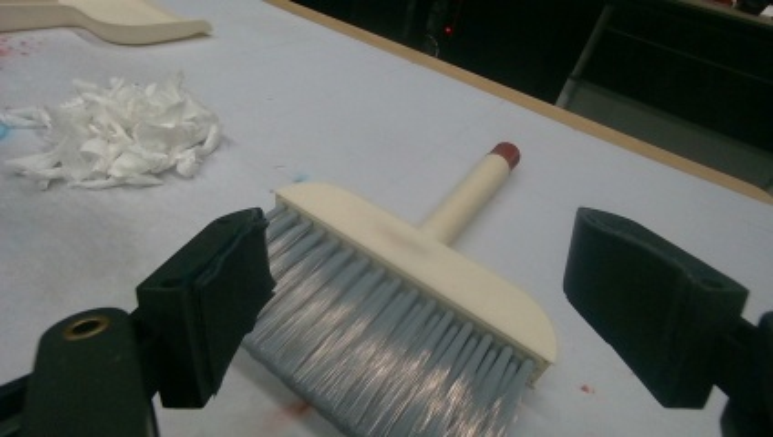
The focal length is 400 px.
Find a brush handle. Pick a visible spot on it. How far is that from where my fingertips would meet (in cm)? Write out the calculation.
Where the fingertips would meet: at (417, 241), depth: about 11.2 cm
Brush handle: at (443, 224), depth: about 24.7 cm
Forward = object depth - fingertip depth = 24.7 - 11.2 = 13.5 cm
Right of the fingertips: about 2.7 cm
Down from the fingertips: about -0.2 cm
Distance = sqrt(forward^2 + right^2 + down^2) = sqrt(13.5^2 + 2.7^2 + (-0.2)^2) = 13.8 cm
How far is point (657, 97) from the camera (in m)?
1.414
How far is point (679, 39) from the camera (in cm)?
129.7
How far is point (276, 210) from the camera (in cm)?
21.3
